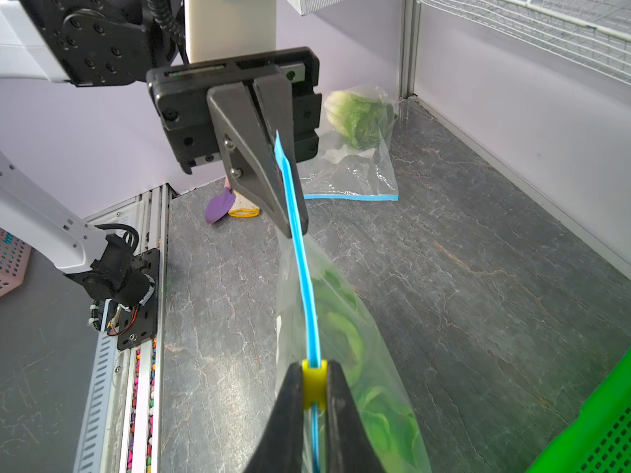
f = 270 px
**Which one is farther, camera-wise: the spot at (333, 375) or the spot at (458, 269)?**
spot at (458, 269)

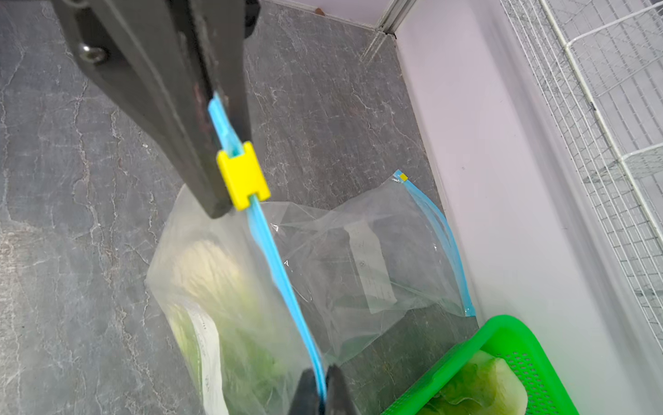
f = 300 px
**Which one is farther, camera-wise: the spot at (480, 276) or the spot at (577, 338)?**
spot at (480, 276)

